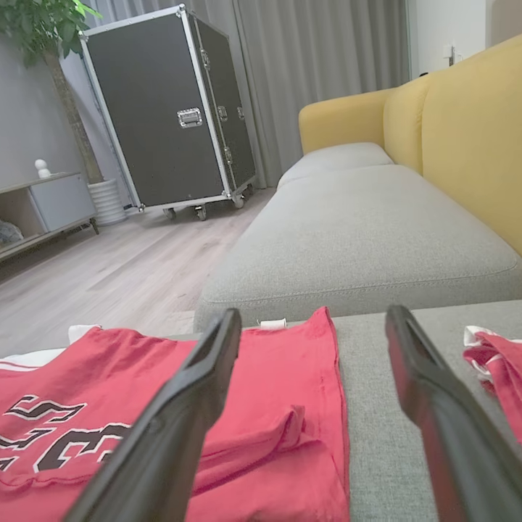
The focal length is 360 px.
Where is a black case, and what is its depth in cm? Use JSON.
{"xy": [158, 62], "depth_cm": 222.6}
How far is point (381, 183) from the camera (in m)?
1.05
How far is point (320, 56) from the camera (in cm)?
309.4
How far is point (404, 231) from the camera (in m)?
0.66
